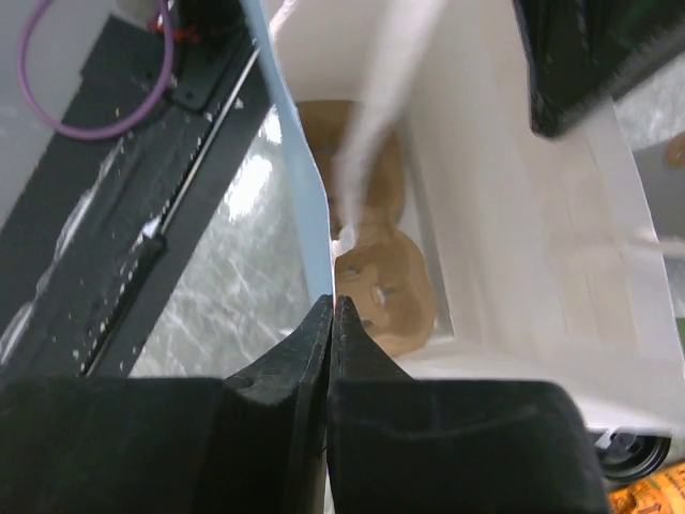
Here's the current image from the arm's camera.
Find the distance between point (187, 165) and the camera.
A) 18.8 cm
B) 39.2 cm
B)
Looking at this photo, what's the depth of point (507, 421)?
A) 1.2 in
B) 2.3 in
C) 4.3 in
A)
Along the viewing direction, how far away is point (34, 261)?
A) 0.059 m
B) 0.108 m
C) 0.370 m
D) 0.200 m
C)
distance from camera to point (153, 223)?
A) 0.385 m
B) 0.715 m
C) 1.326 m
A)
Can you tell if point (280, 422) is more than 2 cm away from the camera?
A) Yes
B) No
A)
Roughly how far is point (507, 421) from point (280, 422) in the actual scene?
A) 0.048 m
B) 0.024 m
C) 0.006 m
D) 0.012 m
B)
